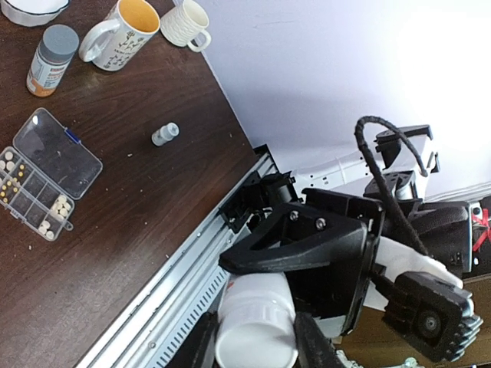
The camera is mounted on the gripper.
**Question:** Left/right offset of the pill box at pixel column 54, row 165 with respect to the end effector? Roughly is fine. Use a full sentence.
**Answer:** Laterally, the pill box at pixel column 54, row 165 lies away from the gripper tips by 11 in to the left.

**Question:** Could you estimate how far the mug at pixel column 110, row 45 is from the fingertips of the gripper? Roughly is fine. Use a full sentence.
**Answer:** The distance separating the mug at pixel column 110, row 45 from the fingertips is 17 in.

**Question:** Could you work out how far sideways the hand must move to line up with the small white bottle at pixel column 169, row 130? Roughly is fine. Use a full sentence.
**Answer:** The left/right gap between the gripper fingers and the small white bottle at pixel column 169, row 130 measures 6 in to the left.

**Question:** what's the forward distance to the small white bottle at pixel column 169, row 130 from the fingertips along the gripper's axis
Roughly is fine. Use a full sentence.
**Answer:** For the fingertips to be even with the small white bottle at pixel column 169, row 130, the arm must advance 14 in.

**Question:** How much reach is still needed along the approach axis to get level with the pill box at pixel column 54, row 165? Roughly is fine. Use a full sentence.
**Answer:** Along where the gripper points, the separation between its tips and the pill box at pixel column 54, row 165 is 8 in.

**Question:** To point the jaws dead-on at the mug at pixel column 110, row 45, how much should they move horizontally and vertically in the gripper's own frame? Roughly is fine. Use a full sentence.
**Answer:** The in-plane displacement from the gripper axis to the mug at pixel column 110, row 45 amounts to 9 in to the left and 7 in up.

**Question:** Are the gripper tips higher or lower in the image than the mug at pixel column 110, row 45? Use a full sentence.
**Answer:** The gripper tips are lower in the image.

